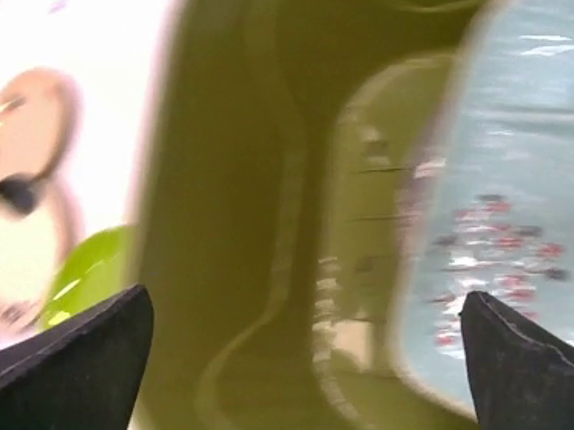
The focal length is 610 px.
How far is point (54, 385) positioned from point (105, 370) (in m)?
0.023

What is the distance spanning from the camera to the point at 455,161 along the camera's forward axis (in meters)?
0.304

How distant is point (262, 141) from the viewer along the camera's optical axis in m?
0.350

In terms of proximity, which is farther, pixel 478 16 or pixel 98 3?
pixel 98 3

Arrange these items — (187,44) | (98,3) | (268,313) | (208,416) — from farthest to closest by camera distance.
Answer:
(98,3) > (268,313) > (187,44) > (208,416)

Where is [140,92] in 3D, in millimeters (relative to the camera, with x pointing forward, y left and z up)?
(587, 138, 116)

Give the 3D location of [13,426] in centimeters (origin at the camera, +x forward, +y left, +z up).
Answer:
(8.9, 3.9, -3.0)

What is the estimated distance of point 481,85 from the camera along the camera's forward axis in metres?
0.303

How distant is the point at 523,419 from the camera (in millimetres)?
103

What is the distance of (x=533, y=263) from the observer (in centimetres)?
27.2

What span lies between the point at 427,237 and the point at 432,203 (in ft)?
0.059

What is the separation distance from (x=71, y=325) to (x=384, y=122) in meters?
0.306

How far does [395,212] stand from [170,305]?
6.05 inches

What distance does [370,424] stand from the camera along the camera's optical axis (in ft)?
1.108

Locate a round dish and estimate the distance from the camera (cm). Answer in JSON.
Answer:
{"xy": [93, 273], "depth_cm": 54.0}

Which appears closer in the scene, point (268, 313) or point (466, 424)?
point (466, 424)

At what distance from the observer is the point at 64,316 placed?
543 millimetres

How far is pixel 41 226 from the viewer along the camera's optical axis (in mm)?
604
